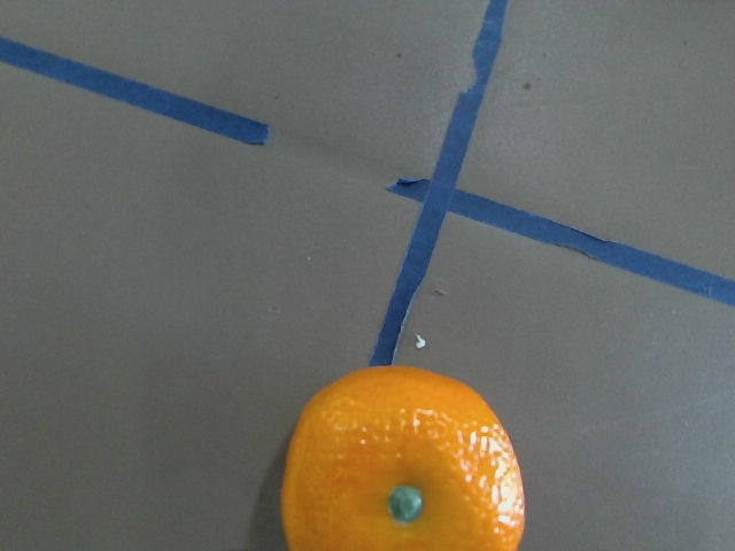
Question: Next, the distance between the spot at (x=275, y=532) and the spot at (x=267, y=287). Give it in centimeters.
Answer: Looks like 9 cm.

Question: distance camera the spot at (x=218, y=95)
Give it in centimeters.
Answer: Depth: 21 cm.

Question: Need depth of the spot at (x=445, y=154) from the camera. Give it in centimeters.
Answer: That's 21 cm.

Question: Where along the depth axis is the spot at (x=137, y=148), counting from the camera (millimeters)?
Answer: 207 mm or so.

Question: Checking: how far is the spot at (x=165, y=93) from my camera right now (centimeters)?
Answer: 21 cm.

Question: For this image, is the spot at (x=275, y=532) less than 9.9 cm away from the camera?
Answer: No.

